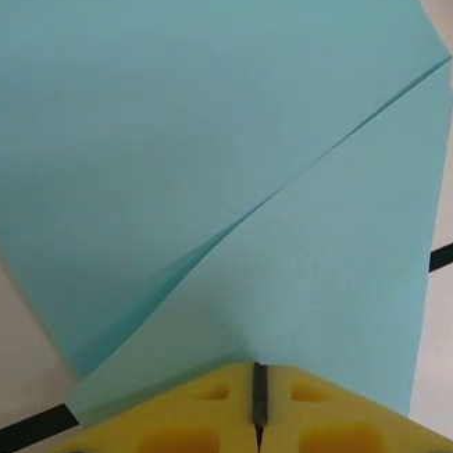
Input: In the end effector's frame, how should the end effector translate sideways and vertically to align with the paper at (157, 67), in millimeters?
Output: 18 left; 50 up
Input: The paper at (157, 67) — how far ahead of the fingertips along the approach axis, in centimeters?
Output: 2.5
